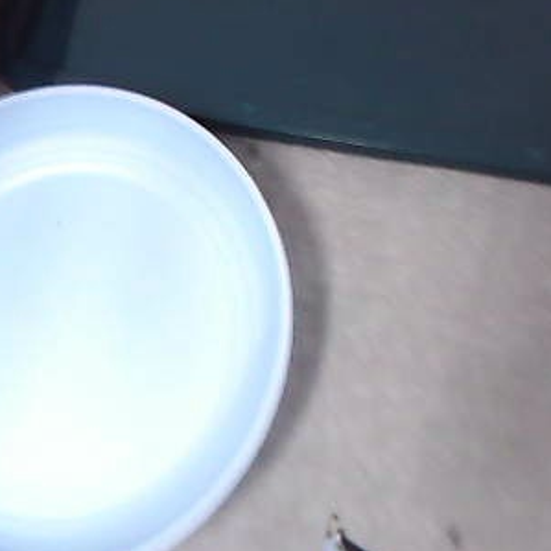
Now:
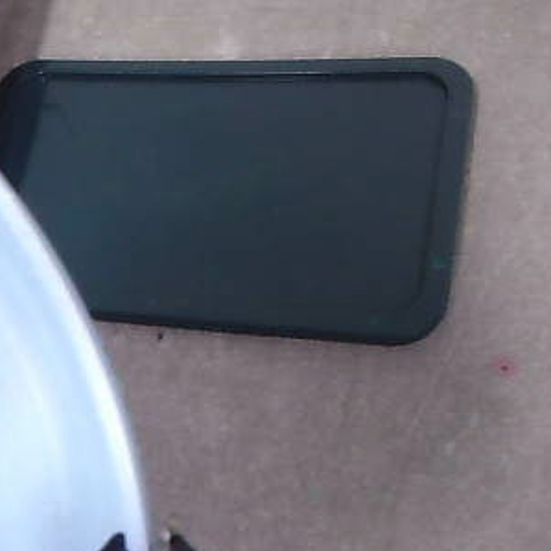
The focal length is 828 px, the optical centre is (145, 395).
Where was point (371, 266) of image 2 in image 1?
[541, 76]
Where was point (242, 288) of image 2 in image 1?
[366, 96]
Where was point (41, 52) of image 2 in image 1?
out of view
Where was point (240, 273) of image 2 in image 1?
[365, 76]
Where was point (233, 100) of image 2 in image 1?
out of view
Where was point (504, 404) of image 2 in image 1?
out of view
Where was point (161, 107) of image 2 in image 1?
out of view
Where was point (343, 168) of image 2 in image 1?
out of view
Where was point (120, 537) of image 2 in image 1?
on the gripper
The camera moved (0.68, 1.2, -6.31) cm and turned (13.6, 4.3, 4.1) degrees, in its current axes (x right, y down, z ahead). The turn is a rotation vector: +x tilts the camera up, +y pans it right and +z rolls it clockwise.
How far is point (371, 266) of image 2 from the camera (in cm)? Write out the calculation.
Match in image 1: (541, 76)
Lens distortion: small
With the camera's turn undone = (541, 76) rotated by (-13.6, -4.3, -4.1) degrees = (431, 270)
Disparity in x = 431 - 371 = 60 px
Pixels from centre = 431 - 145 = 286 px
Depth = (focal length · move right - pixels from centre · move ahead) / disparity = (828 · 0.68 - 286 · (-6.31)) / 60 = (563.04 - (-1804.66)) / 60 = 2367.7 / 60 = 39.5 cm
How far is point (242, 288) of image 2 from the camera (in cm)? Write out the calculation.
Match in image 1: (366, 96)
Lens distortion: small
With the camera's turn undone = (366, 96) rotated by (-13.6, -4.3, -4.1) degrees = (277, 295)
Disparity in x = 277 - 242 = 35 px
Pixels from centre = 277 - 145 = 132 px
Depth = (focal length · move right - pixels from centre · move ahead) / disparity = (828 · 0.68 - 132 · (-6.31)) / 35 = (563.04 - (-832.92)) / 35 = 1395.96 / 35 = 39.9 cm
